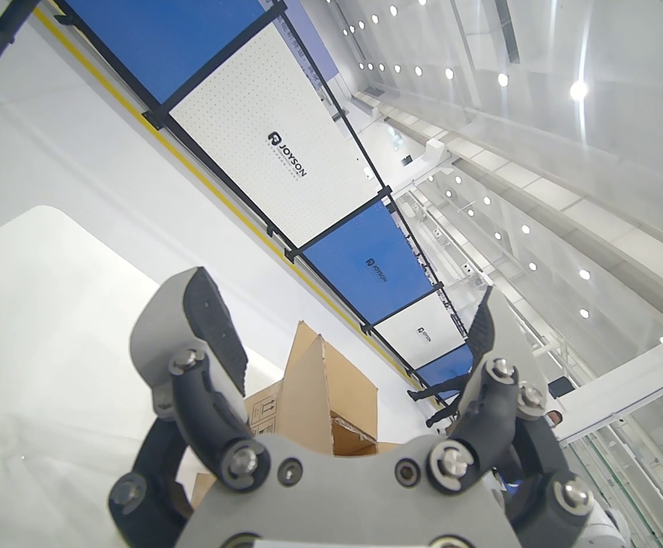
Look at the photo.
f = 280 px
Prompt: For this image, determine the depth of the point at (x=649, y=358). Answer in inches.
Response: 155.6 in

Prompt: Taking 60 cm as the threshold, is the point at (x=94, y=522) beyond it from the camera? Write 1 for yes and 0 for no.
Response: 0

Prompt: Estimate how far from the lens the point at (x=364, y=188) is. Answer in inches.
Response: 101.1 in

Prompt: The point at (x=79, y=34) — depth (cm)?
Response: 189.0 cm

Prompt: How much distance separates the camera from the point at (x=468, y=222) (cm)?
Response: 656.1 cm

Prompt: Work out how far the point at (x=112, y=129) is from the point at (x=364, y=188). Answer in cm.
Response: 185.5 cm

